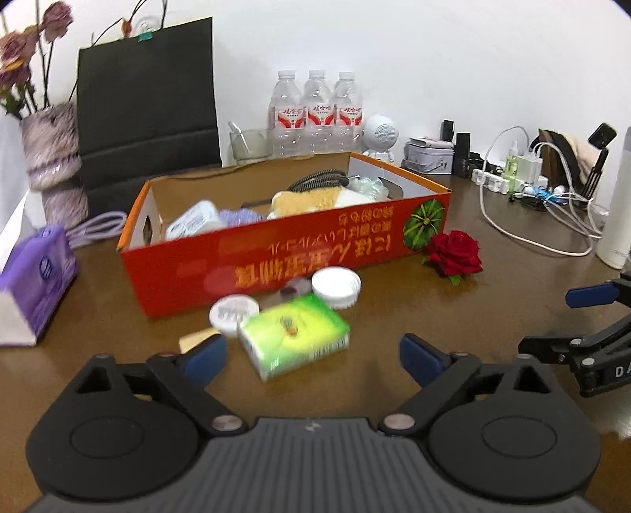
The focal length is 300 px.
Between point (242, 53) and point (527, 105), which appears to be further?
point (527, 105)

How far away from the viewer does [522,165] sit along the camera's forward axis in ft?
1.78

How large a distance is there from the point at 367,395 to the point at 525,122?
1.06 metres

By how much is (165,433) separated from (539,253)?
0.44 meters

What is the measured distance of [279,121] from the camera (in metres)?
0.51

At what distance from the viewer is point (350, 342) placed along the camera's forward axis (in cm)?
20.8

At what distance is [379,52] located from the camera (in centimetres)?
52.8

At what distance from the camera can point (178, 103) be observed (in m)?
0.39

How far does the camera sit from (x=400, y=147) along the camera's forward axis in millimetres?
670

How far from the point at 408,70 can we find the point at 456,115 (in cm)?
19.5

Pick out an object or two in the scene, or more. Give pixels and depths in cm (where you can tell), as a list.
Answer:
- red cardboard box (276, 261): 24.3 cm
- tan block (195, 340)
- red rose (454, 253): 26.5 cm
- flat white lid (233, 312): 22.2 cm
- white ribbed cap (336, 287): 23.9 cm
- purple tissue pack (38, 276)

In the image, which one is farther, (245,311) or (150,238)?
(150,238)

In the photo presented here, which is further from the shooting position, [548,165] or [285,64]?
[548,165]

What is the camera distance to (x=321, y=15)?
452 millimetres

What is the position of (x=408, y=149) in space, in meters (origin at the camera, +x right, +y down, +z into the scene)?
(0.232, -0.281, 0.661)

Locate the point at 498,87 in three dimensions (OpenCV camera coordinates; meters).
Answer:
(0.554, -0.534, 0.639)

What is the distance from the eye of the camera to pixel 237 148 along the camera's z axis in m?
0.52

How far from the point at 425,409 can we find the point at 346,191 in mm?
302
